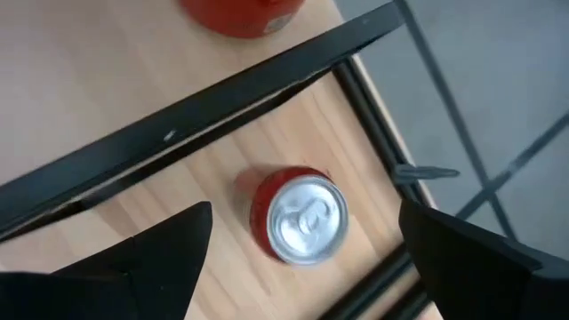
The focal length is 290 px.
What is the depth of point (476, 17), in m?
1.510
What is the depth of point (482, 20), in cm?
152.4
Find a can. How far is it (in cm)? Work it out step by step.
Position in the image: (299, 207)
Edge pixels: (298, 166), (298, 264)
Span in the image = 264 − 166 = 98 px
True span ≈ 6.0 cm
Depth = focal length × true span / span in the image = 290 × 6.0 / 98 = 17.8 cm
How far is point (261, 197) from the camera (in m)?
0.180
